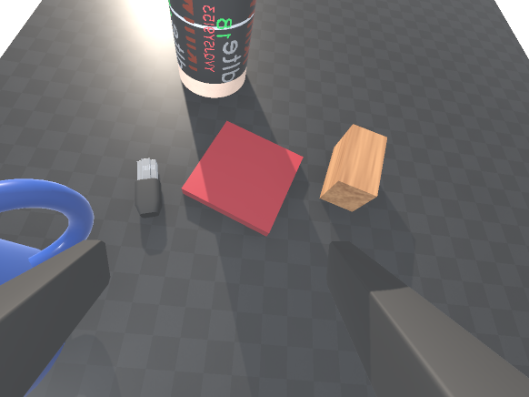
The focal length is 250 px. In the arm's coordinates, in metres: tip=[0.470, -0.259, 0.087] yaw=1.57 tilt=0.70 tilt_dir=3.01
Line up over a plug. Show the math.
Plug: at (148, 188)
Where the gripper would land if lowered vertically: (215, 275)
Offset right in the picture ≈ -0.043 m
Offset up in the picture ≈ 0.048 m
Picture right, in the arm's axes = (cos(yaw), sin(yaw)) = (cos(1.57), sin(1.57)) = (0.001, 1.000)
Picture up, in the arm's axes = (-sin(yaw), cos(yaw)) = (-1.000, 0.001)
Move = offset right × picture right + offset up × picture up = -0.043 × (0.001, 1.000) + 0.048 × (-1.000, 0.001) = (-0.048, -0.043) m
Target = tip + move = (0.470, -0.259) + (-0.048, -0.043) = (0.422, -0.302) m
Length of the move = √((-0.048)² + (-0.043)²) = 0.064 m
Already lined up (within 0.02 m)? 0.064 ≥ 0.02, so no
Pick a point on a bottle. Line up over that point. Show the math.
Bottle: at (212, 21)
Where the gripper would land if lowered vertically: (215, 275)
Offset right in the picture ≈ -0.010 m
Offset up in the picture ≈ 0.136 m
Picture right, in the arm's axes = (cos(yaw), sin(yaw)) = (cos(1.57), sin(1.57)) = (0.001, 1.000)
Picture up, in the arm's axes = (-sin(yaw), cos(yaw)) = (-1.000, 0.001)
Move = offset right × picture right + offset up × picture up = -0.010 × (0.001, 1.000) + 0.136 × (-1.000, 0.001) = (-0.136, -0.010) m
Target = tip + move = (0.470, -0.259) + (-0.136, -0.010) = (0.334, -0.269) m
Length of the move = √((-0.136)² + (-0.010)²) = 0.136 m
Already lined up (within 0.02 m)? 0.136 ≥ 0.02, so no
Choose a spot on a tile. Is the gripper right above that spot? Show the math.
Tile: at (244, 178)
Where the gripper would land if lowered vertically: (215, 275)
Offset right in the picture ≈ 0.016 m
Offset up in the picture ≈ 0.061 m
Picture right, in the arm's axes = (cos(yaw), sin(yaw)) = (cos(1.57), sin(1.57)) = (0.001, 1.000)
Picture up, in the arm's axes = (-sin(yaw), cos(yaw)) = (-1.000, 0.001)
Move = offset right × picture right + offset up × picture up = 0.016 × (0.001, 1.000) + 0.061 × (-1.000, 0.001) = (-0.061, 0.016) m
Target = tip + move = (0.470, -0.259) + (-0.061, 0.016) = (0.409, -0.243) m
Length of the move = √((-0.061)² + 0.016²) = 0.063 m
Lined up (within 0.02 m)? 0.063 ≥ 0.02, so no
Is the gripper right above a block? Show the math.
Block: at (354, 168)
Where the gripper would land if lowered vertically: (215, 275)
Offset right in the picture ≈ 0.083 m
Offset up in the picture ≈ 0.062 m
Picture right, in the arm's axes = (cos(yaw), sin(yaw)) = (cos(1.57), sin(1.57)) = (0.001, 1.000)
Picture up, in the arm's axes = (-sin(yaw), cos(yaw)) = (-1.000, 0.001)
Move = offset right × picture right + offset up × picture up = 0.083 × (0.001, 1.000) + 0.062 × (-1.000, 0.001) = (-0.062, 0.083) m
Target = tip + move = (0.470, -0.259) + (-0.062, 0.083) = (0.408, -0.176) m
Length of the move = √((-0.062)² + 0.083²) = 0.104 m
Lined up (within 0.02 m)? 0.104 ≥ 0.02, so no
